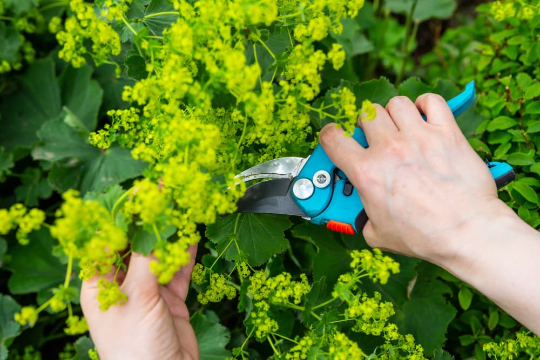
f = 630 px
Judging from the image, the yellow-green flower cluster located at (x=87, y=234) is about 2.0 inches long.
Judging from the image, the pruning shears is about 7.7 inches long.
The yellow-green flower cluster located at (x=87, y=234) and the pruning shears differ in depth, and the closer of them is the yellow-green flower cluster.
